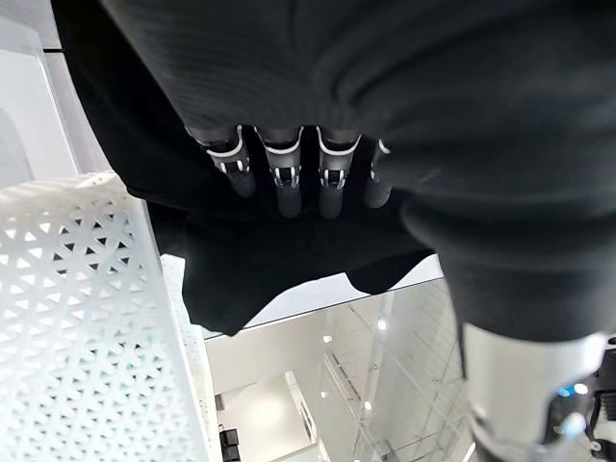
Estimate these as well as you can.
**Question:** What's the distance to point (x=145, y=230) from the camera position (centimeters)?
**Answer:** The range from the camera to point (x=145, y=230) is 21.0 cm.

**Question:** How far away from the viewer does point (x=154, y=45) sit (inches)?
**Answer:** Point (x=154, y=45) sits 2.4 in from the camera.

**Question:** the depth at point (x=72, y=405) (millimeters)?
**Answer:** The camera is separated from point (x=72, y=405) by 248 mm.

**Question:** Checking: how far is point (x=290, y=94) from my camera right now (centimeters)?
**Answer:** Along the camera's viewing axis, point (x=290, y=94) is 6.9 cm out.

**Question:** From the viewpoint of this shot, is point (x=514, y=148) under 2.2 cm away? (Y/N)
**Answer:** N

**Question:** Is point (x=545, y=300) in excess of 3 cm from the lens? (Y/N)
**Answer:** Y

